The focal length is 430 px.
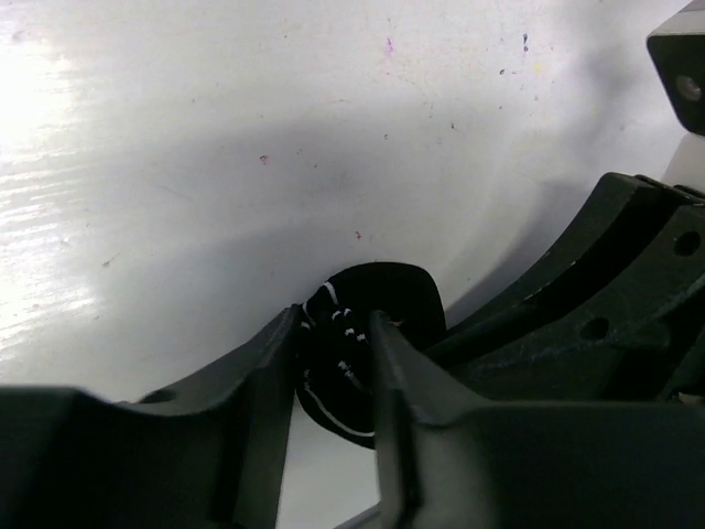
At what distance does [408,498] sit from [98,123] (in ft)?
0.386

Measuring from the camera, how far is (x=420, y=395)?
0.251 feet

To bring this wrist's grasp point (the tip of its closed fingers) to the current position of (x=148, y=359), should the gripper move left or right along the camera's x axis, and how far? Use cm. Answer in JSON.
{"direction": "left", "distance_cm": 5.8}

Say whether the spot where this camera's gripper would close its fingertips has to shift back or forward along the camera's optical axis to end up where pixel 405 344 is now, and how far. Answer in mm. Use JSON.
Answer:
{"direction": "back", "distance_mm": 41}

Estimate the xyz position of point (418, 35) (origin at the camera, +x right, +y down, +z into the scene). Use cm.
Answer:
(2.3, -8.0, 14.9)

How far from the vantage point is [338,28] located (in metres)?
0.136

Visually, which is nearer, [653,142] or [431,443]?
[431,443]

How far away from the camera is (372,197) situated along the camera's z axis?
0.157 meters

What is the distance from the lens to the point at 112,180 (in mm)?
120

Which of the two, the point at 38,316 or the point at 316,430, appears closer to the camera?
the point at 38,316

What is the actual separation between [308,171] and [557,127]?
0.117 m

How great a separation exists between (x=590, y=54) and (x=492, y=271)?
0.104m

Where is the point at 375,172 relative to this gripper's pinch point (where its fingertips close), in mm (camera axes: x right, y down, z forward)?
(15, -52, 5)

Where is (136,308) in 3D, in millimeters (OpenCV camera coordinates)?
(-65, 12, 130)

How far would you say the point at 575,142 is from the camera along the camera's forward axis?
195 millimetres

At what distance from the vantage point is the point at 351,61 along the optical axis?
0.141 meters

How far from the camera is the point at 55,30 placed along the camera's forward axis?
0.106 metres

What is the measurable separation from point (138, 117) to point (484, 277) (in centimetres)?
14.5

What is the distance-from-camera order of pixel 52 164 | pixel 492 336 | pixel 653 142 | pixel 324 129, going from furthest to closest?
pixel 653 142 > pixel 492 336 > pixel 324 129 > pixel 52 164

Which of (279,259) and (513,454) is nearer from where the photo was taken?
(513,454)

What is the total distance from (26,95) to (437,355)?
0.496 ft

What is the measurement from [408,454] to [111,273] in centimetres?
11.0

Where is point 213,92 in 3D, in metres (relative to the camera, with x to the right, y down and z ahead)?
(-0.040, -0.051, 0.125)

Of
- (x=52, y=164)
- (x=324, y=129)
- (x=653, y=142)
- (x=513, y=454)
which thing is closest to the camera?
(x=513, y=454)

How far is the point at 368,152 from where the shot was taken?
0.497 ft

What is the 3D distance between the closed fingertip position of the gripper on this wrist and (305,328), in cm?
1.1

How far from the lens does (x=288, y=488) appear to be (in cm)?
17.1
